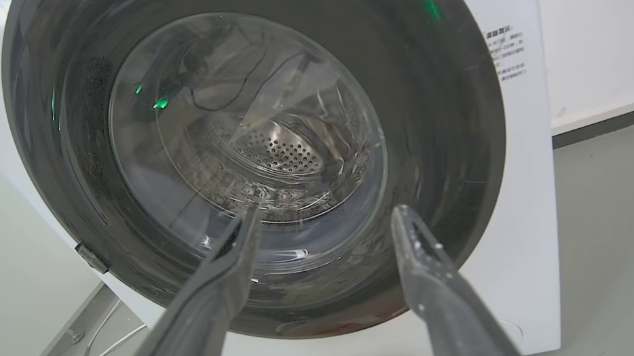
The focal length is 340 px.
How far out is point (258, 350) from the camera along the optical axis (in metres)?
0.547

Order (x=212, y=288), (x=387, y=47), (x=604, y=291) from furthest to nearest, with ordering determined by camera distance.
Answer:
1. (x=604, y=291)
2. (x=387, y=47)
3. (x=212, y=288)

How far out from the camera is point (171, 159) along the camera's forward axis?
1.358 ft

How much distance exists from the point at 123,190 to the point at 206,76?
0.168 metres

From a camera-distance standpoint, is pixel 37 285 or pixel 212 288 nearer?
pixel 212 288

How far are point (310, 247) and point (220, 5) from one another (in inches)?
11.28

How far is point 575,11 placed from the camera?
2.324 ft

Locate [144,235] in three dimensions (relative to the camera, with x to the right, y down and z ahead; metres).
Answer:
(-0.217, 0.073, 0.419)

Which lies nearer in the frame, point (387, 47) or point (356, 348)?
point (387, 47)

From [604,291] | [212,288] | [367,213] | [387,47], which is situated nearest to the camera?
[212,288]

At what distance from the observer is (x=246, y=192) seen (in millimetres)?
451

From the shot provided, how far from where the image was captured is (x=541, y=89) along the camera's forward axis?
308 millimetres

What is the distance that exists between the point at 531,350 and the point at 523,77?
0.436 metres

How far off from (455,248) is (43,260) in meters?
1.299

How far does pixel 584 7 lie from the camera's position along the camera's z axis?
702 mm

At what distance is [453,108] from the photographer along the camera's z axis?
0.931 feet

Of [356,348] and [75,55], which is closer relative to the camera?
[75,55]

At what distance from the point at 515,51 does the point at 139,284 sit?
1.651ft

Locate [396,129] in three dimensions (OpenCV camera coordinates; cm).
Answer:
(7.4, -4.5, 31.6)

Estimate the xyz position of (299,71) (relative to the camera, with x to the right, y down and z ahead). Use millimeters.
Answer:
(-19, -110, 355)

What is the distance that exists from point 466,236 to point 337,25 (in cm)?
23.5

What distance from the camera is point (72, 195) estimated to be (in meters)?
0.375

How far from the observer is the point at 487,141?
0.939 ft
